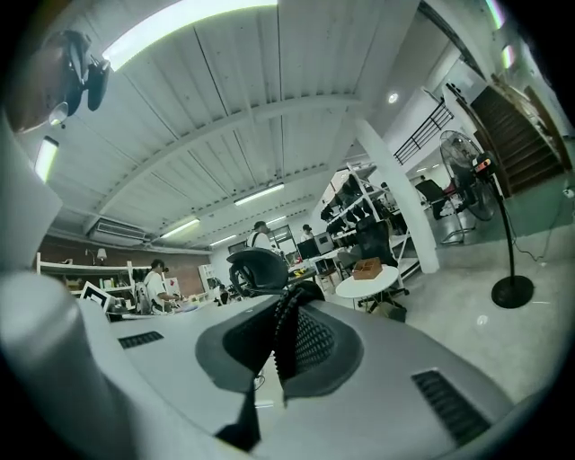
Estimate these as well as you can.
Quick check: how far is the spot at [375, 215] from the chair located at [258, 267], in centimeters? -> 185.9 centimeters or so.
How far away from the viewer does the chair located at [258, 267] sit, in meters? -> Depth: 0.445 meters.
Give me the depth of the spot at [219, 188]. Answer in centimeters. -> 279.5 centimeters, roughly.
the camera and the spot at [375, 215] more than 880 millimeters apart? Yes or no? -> Yes.
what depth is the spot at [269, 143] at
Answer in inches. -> Roughly 84.8 inches.
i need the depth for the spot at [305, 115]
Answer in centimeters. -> The depth is 179.1 centimeters.
